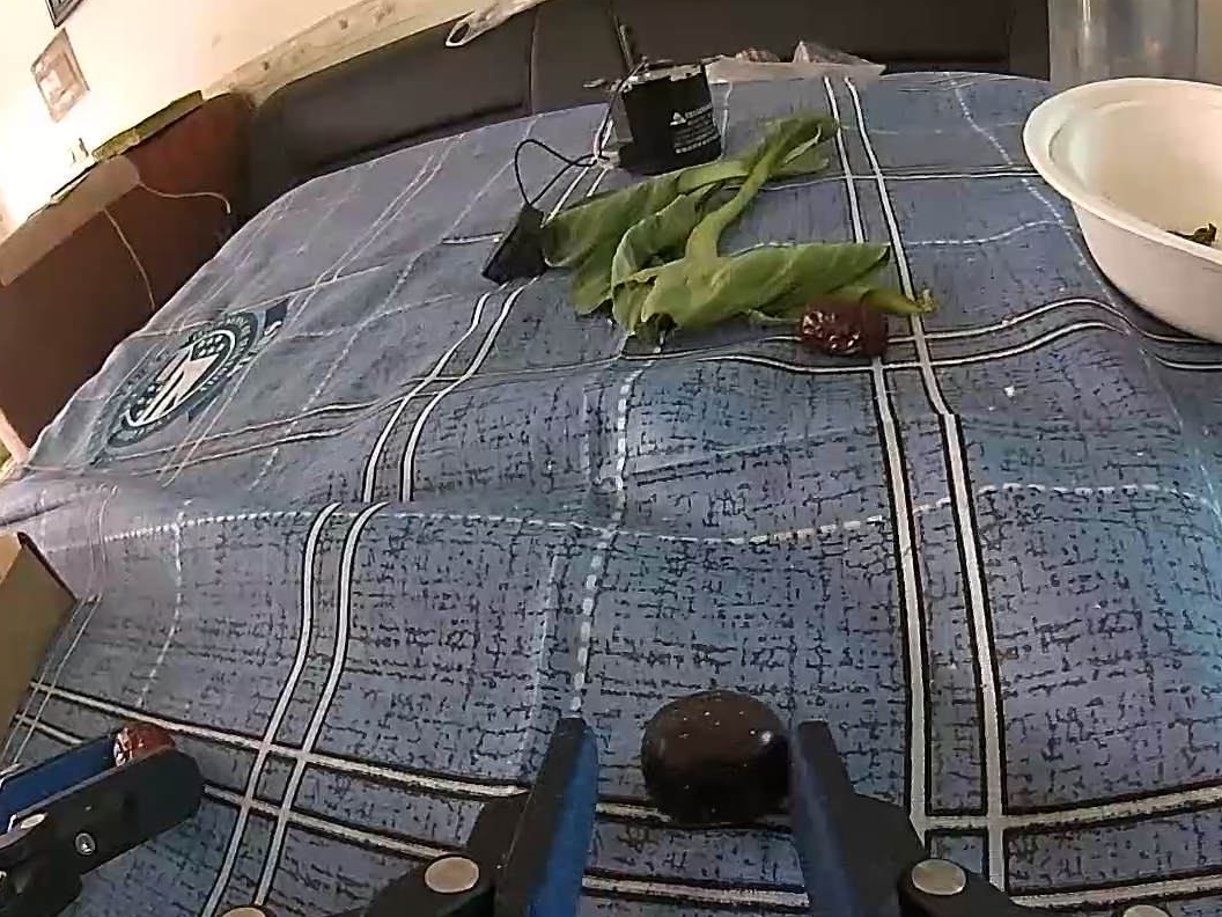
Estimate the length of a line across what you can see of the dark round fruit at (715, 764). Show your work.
True size ≈ 2.5 cm
Opposite edges: (715, 690), (715, 826)
Apparent size = 826 - 690 = 136 px
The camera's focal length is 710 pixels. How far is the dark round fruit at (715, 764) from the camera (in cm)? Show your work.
Distance = focal length · true size / apparent size = 710 · 2.5 / 136 = 13.1 cm
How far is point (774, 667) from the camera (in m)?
0.142
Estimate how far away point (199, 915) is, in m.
0.127
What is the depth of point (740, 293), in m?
0.219
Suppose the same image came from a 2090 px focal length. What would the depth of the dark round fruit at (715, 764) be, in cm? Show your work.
Distance = focal length · true size / apparent size = 2090 · 2.5 / 136 = 38.4 cm
